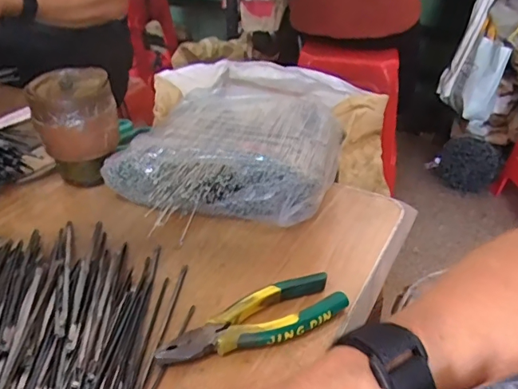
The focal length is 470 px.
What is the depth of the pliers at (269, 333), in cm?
37.6
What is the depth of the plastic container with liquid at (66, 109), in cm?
52.7
